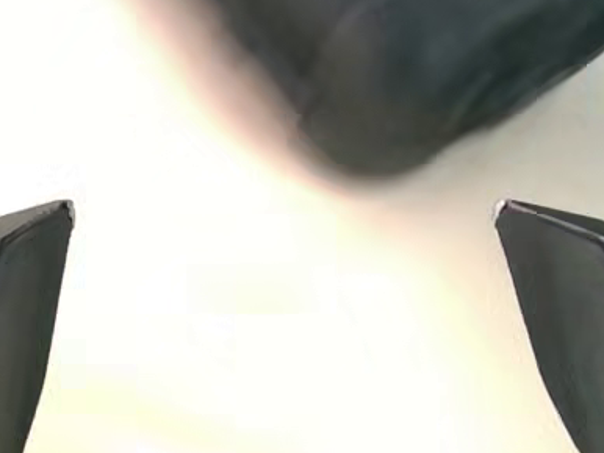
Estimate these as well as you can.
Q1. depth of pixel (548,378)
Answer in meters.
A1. Approximately 0.094 meters

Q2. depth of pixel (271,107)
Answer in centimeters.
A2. Approximately 19.3 centimeters

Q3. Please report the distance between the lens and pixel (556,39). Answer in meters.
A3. Approximately 0.187 meters

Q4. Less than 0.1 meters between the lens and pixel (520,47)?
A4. No

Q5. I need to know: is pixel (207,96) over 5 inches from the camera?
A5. Yes

